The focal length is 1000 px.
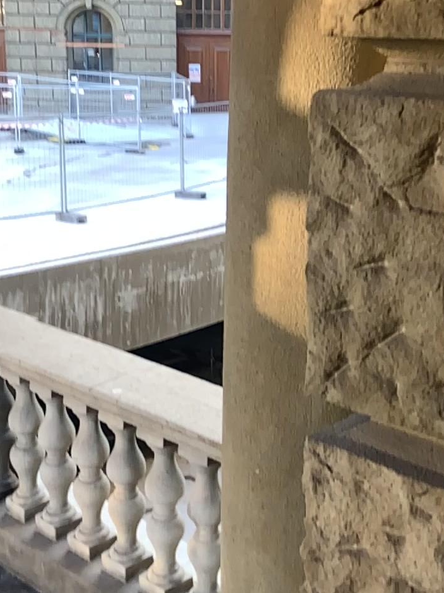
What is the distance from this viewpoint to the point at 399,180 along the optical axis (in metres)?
1.27

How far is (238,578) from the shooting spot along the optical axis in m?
2.25

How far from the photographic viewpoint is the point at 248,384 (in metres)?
2.10

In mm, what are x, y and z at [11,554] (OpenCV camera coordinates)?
(-875, 1073, 4310)

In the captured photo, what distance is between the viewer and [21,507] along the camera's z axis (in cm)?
440

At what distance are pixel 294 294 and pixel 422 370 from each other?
0.66 m

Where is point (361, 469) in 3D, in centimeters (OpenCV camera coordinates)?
(20, 25, 144)

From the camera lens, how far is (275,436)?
81.9 inches

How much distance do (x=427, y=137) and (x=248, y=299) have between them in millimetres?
855

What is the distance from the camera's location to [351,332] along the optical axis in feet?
4.48

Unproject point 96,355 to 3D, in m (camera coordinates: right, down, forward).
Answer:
(-0.49, 0.23, 4.01)

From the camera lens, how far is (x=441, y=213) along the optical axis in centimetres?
124

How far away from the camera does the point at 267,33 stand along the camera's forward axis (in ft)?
6.24

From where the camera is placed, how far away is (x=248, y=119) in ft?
6.45
